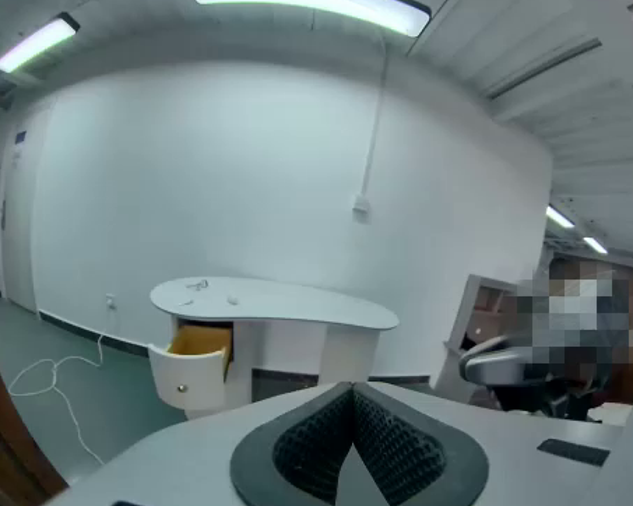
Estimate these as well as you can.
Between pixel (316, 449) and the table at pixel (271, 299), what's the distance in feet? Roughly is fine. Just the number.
3
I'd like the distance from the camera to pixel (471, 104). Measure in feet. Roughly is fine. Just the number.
4
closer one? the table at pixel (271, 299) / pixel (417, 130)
table at pixel (271, 299)
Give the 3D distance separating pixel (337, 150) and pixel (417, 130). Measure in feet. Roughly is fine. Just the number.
2
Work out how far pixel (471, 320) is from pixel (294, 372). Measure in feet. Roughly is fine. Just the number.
5
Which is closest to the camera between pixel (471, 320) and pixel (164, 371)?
pixel (164, 371)
